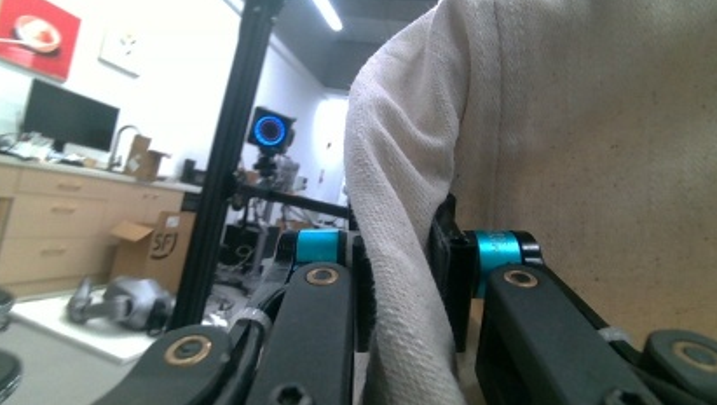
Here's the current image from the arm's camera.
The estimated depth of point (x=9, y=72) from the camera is 246 cm.
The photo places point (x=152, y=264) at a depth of 270 cm.
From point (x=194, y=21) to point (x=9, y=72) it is 172 cm.
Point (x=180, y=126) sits 378 cm from the camera.
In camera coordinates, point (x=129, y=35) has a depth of 316 cm.
